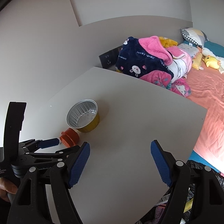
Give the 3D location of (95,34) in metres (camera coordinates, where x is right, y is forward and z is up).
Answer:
(-0.084, 0.393, 0.360)

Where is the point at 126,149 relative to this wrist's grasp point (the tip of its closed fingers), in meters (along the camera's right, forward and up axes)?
(0.016, 0.062, -0.030)

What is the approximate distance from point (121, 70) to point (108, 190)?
0.494m

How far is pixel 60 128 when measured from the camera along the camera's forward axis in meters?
0.273

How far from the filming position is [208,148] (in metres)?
0.484

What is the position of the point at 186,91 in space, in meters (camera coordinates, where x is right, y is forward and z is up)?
(0.410, 0.476, 0.118)

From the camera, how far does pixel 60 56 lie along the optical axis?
35.2 centimetres

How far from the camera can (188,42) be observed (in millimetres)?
995

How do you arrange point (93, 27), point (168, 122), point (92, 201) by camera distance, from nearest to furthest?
point (92, 201) → point (168, 122) → point (93, 27)

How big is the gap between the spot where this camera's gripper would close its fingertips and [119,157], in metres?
0.071

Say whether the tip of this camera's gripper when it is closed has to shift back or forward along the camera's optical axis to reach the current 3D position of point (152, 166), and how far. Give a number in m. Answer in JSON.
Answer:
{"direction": "forward", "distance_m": 0.029}

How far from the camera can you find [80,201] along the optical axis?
0.139 m

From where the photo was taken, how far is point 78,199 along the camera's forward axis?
143 millimetres

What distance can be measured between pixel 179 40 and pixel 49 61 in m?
1.529

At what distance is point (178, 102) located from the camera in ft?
0.727

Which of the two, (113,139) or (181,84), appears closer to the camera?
(113,139)

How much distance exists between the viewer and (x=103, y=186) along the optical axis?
0.506ft

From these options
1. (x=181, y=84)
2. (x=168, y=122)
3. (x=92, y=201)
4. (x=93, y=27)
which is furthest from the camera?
(x=181, y=84)

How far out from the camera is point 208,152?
0.498 m

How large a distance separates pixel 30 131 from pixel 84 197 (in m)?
0.319

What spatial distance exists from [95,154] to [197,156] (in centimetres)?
91.4

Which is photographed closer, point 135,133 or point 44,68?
point 135,133

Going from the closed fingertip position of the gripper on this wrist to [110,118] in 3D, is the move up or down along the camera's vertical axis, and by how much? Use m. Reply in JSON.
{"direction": "up", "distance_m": 0.025}

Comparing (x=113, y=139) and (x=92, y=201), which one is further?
(x=113, y=139)

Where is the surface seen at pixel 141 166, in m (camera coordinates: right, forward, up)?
(0.050, 0.162, -0.095)

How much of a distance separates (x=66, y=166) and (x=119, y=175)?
121 millimetres

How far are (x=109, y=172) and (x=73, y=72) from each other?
0.421 metres
